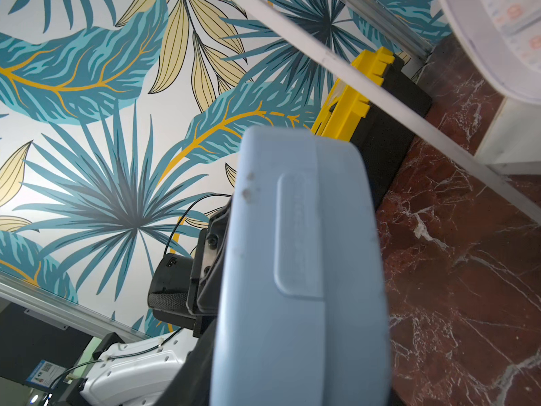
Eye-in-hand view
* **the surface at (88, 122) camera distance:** 54.7 centimetres
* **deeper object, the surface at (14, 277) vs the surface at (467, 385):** The surface at (14, 277)
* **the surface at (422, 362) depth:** 26.8 centimetres
